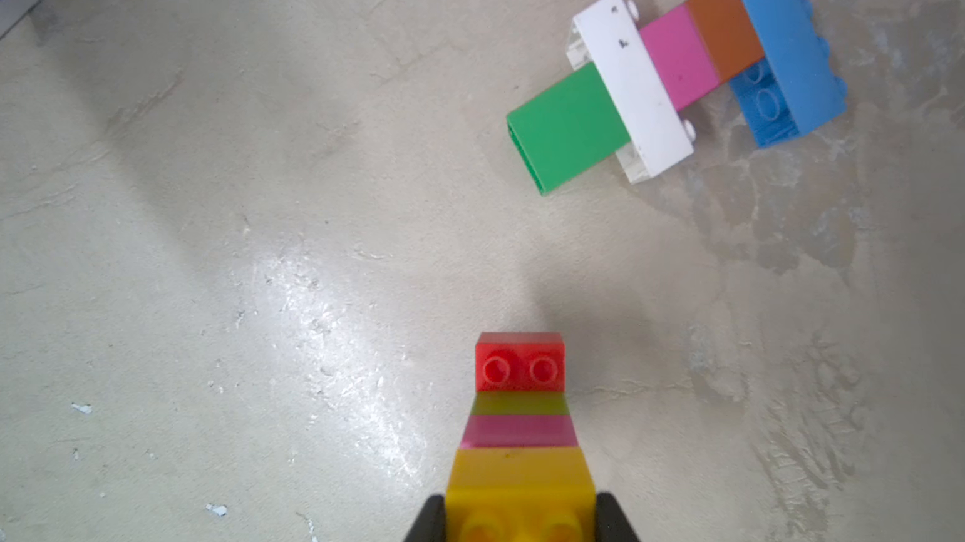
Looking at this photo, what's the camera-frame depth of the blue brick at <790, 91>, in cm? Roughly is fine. About 16 cm from the camera.
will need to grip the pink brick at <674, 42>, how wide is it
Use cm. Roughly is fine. I'd say 2 cm.
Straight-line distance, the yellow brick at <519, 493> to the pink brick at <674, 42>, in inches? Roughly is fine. Roughly 6 in in a straight line.
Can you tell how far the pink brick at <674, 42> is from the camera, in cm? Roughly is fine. 16 cm or so.
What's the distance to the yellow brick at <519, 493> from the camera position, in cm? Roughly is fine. 9 cm or so.
